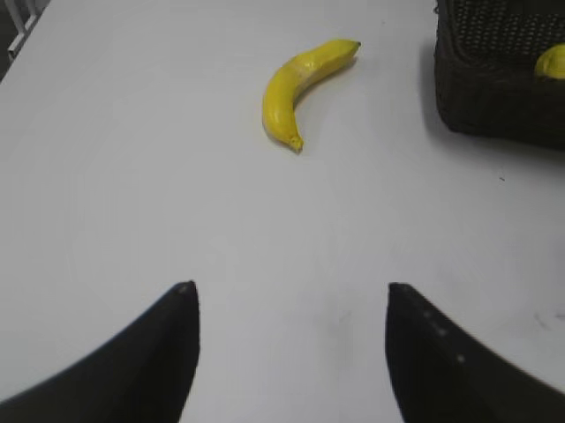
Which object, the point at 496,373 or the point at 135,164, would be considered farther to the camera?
the point at 135,164

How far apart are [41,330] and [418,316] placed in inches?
12.54

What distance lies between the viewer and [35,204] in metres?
0.38

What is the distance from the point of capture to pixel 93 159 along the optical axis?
41.9 centimetres

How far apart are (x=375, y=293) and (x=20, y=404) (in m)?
0.33

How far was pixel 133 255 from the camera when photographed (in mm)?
367

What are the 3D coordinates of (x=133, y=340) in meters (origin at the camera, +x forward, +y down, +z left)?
(0.086, 0.028, 0.030)

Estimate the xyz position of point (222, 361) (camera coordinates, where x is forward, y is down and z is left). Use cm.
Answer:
(33.5, 12.5, 4.9)

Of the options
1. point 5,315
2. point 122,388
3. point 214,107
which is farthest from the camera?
point 214,107

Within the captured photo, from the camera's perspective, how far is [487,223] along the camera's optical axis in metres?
0.41

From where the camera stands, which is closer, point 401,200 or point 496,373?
point 496,373

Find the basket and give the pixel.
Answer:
[485,98]

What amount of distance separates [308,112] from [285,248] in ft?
0.60

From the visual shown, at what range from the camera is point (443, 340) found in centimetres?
8.7

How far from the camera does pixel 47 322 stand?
1.076ft

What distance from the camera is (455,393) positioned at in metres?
0.08

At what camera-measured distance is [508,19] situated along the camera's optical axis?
0.51 meters

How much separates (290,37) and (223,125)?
0.19 metres
